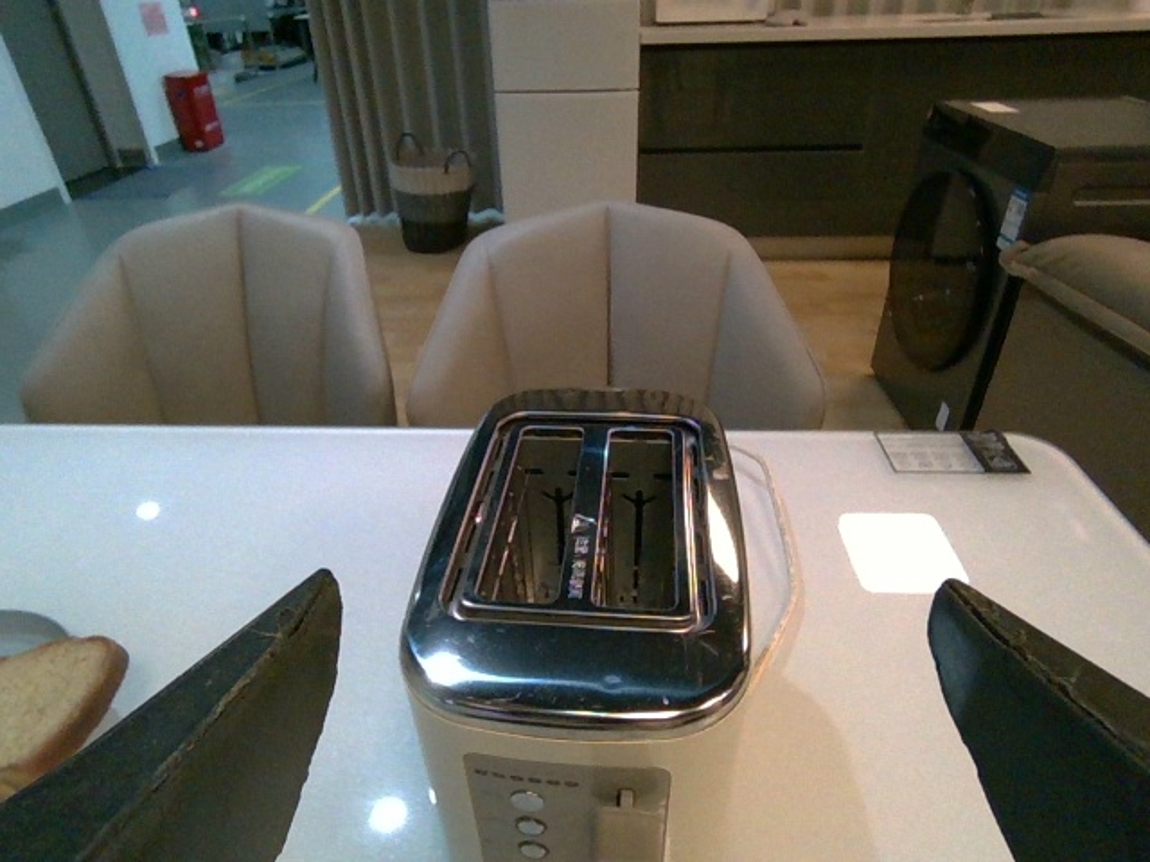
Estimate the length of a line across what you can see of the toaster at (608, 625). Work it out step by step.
True size: about 14.8 cm
Edges: (403, 625), (750, 625)
Size in pixels = 750 - 403 = 347 px
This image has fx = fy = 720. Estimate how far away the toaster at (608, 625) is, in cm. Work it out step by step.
Distance = focal length * true size / size in pixels = 720 * 14.8 / 347 = 30.7 cm
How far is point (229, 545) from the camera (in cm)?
63.4
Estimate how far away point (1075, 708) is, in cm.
7.4
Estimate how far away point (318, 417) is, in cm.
97.3
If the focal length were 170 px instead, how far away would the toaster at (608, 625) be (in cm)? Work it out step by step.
Distance = focal length * true size / size in pixels = 170 * 14.8 / 347 = 7.3 cm
